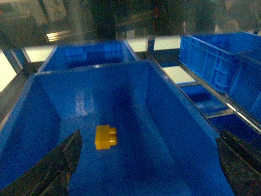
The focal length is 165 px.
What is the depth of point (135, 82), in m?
0.546
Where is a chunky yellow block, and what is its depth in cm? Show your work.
Location: (105, 136)
Edges: (105, 125), (106, 149)
Span in the image = √((106 − 105)² + (149 − 125)²) = 24 px
Actual span ≈ 7.3 cm
Distance = focal length × actual span ÷ span in the image = 165 × 7.3 ÷ 24 = 50.2 cm
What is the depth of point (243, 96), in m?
0.593
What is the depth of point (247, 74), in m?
0.552
